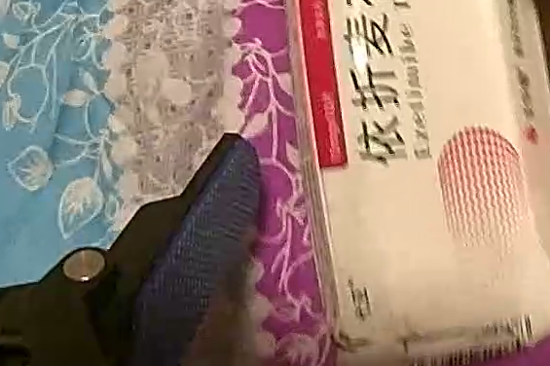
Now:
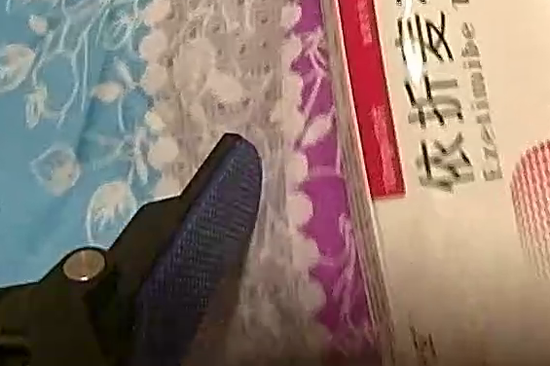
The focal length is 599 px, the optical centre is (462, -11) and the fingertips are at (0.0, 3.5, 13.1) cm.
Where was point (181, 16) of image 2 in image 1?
[138, 30]
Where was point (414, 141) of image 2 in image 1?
[356, 121]
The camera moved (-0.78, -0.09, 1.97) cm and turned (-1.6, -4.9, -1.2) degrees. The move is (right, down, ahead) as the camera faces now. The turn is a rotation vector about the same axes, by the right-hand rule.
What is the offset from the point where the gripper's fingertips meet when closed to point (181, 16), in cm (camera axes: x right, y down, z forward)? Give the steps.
Same point in image 1: (138, 30)
Lens distortion: too large to triangulate
Depth by eye ≈ 13.6 cm
Right of the camera ≈ -6.9 cm
Down from the camera ≈ 0.7 cm
Offset = (right, down, depth) − fingertips = (-6.9, 0.7, 13.6) − (0.0, 3.5, 13.1) = (-6.9, -2.8, 0.5) cm
Would the fingertips close on that exact spot? no
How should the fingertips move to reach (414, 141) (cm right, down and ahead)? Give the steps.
Same point in image 1: (356, 121)
Lens distortion: too large to triangulate
Depth by eye ≈ 10.0 cm
Right of the camera = (x − centre x) × depth / focal length = (414 − 462) × 10.0 / 599 = -0.8 cm
Down from the camera = (y − centre y) × depth / focal length = (141 − (-11)) × 10.0 / 599 = 2.5 cm
Offset = (right, down, depth) − fingertips = (-0.8, 2.5, 10.0) − (0.0, 3.5, 13.1) = (-0.8, -1.0, -3.1) cm
Would the fingertips close on that exact spot? maybe
